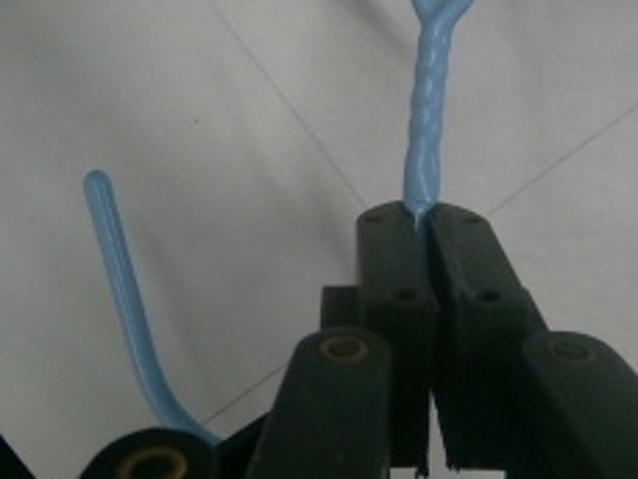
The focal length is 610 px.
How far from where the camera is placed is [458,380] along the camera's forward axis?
7.6 centimetres

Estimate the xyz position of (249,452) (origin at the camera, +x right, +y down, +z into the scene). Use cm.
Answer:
(-0.7, 2.2, 6.5)

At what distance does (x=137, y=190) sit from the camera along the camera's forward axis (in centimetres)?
15.1

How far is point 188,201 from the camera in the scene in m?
0.150

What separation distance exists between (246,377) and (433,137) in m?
0.076

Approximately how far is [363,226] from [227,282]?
64 mm

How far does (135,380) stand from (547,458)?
4.61 inches

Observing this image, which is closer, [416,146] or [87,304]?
[416,146]

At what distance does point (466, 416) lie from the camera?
76 millimetres

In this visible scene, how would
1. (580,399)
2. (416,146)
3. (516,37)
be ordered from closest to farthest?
(580,399) → (416,146) → (516,37)

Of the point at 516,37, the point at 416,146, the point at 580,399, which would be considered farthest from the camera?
the point at 516,37

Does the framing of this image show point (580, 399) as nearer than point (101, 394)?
Yes

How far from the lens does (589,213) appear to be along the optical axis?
0.141m

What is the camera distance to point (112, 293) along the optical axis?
0.154 metres

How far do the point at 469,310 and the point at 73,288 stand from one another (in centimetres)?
11.3

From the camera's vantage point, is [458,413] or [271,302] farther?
[271,302]

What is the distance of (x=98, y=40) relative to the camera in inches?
5.83

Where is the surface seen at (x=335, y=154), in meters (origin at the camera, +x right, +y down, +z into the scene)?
(0.004, -0.020, 0.145)

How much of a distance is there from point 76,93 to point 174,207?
36 millimetres

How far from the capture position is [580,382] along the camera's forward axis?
0.211 ft

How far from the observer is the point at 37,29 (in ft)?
0.490

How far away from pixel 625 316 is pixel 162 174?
0.118m

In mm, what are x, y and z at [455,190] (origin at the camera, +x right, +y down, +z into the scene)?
(33, -12, 144)
